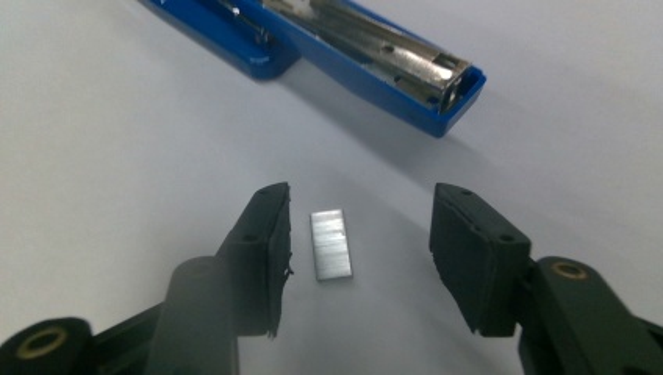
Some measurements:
What is the 3D position of the opened blue stapler relative to the camera, given as x, y, z in inches with axes x right, y down, z forward?
0.5, -1.8, 4.5
Give the staple strip's coordinates in the camera frame, in inches, with axes x right, y down, z forward.
0.0, 0.8, 4.8
